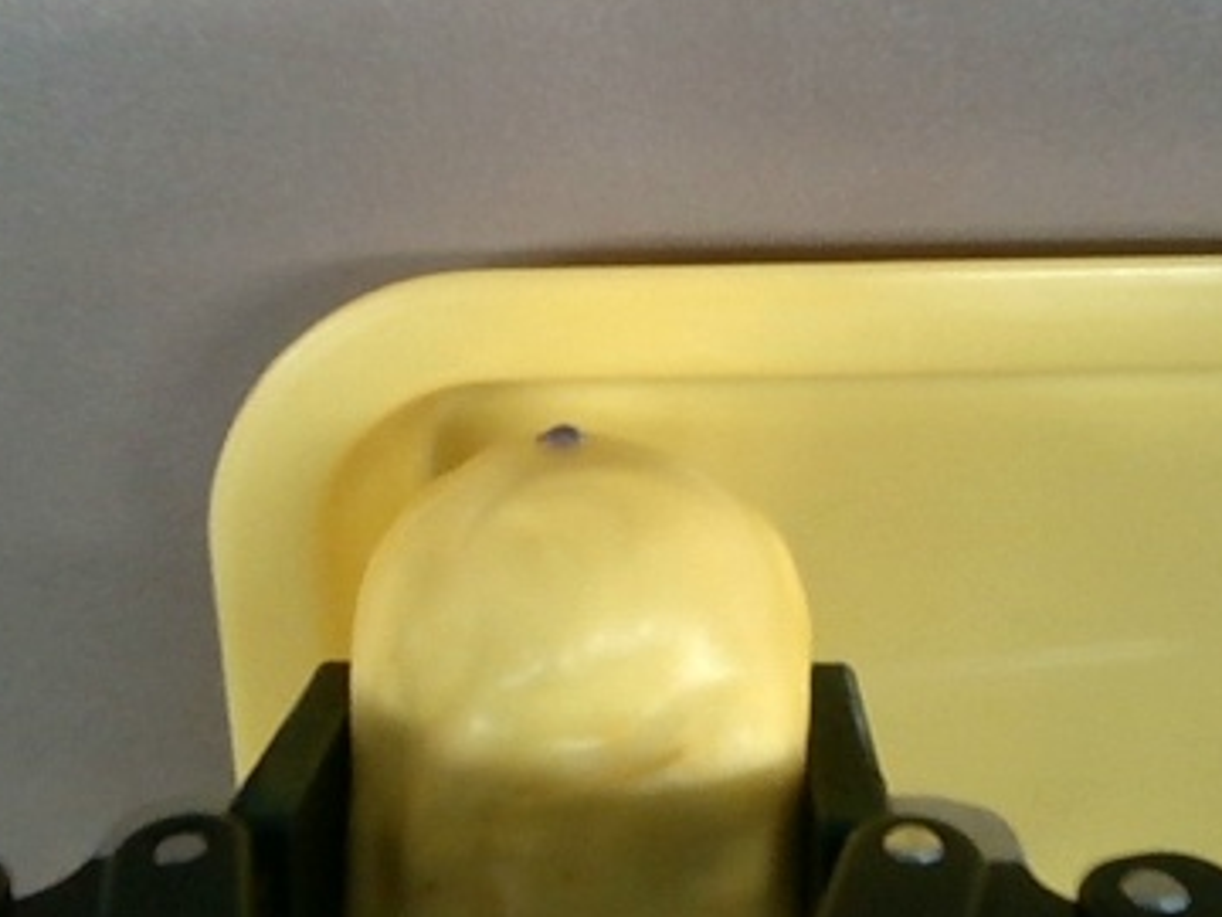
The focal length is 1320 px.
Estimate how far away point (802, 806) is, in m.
0.14
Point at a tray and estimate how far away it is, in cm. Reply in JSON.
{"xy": [1199, 487], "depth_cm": 18.0}
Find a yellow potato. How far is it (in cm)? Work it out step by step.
Pixel: (571, 653)
Edge pixels: (354, 750), (801, 787)
Apparent size = sqrt((801 - 354)^2 + (787 - 750)^2) = 449 px
Actual size ≈ 4.5 cm
Depth = focal length * actual size / apparent size = 1320 * 4.5 / 449 = 13.2 cm
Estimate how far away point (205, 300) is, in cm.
17.2
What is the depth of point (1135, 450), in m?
0.18
